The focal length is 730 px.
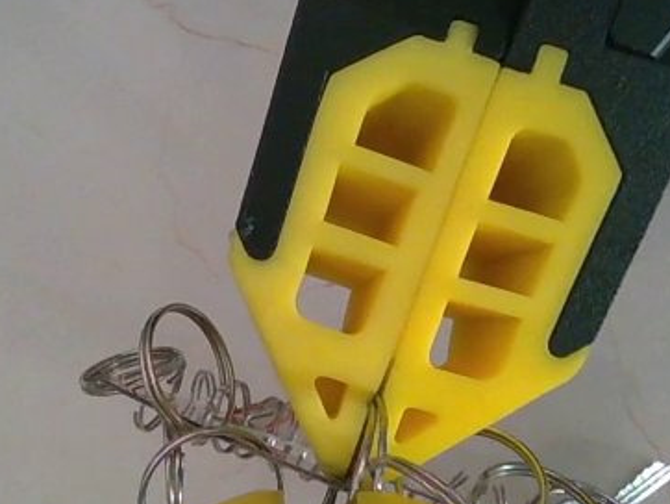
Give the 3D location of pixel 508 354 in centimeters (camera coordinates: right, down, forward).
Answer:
(2.4, 1.4, 10.1)

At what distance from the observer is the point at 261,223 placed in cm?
9.6

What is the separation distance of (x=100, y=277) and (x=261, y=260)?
26.1cm

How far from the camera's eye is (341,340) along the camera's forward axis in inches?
3.92

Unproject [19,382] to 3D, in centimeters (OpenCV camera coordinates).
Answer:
(-14.6, 6.0, 33.0)

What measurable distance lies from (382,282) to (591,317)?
29 mm

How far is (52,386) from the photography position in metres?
0.325

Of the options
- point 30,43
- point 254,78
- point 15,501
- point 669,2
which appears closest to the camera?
point 669,2

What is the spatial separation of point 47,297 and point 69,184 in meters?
0.059

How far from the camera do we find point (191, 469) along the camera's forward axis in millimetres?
295

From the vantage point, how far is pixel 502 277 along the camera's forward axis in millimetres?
105

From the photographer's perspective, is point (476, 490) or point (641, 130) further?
point (476, 490)

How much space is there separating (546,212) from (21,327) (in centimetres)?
30.2

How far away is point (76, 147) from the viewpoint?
0.369 metres

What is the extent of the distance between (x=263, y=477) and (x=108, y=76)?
0.732 feet

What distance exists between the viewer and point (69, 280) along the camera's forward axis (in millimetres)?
342

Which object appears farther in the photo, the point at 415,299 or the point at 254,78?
the point at 254,78

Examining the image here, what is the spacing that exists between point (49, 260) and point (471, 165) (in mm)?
300

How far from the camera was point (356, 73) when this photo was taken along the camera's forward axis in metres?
0.092

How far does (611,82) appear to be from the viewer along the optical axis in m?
0.093

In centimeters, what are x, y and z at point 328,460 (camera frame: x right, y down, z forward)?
(-0.1, 3.0, 10.4)

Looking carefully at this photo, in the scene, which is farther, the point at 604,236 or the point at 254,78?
the point at 254,78

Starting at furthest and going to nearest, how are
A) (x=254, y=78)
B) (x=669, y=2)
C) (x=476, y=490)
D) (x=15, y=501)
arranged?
1. (x=254, y=78)
2. (x=15, y=501)
3. (x=476, y=490)
4. (x=669, y=2)
